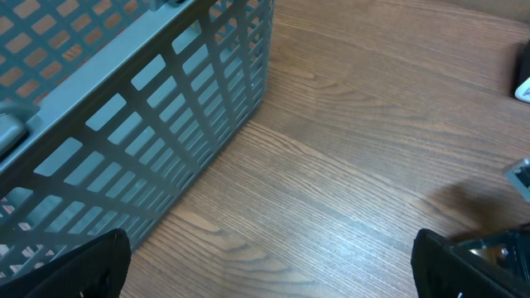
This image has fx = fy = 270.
vertical offset, wrist-cam image, gripper line to the basket @ (133, 125)
(Unit: cm) Leave out the unit. Positive means up.
Answer:
0.4
The basket @ (133, 125) on the left side of the tool?
Answer:
Yep
Please report the distance between the lens and the basket @ (133, 125). (Unit: cm) Leave out the unit.
Answer:
19.0
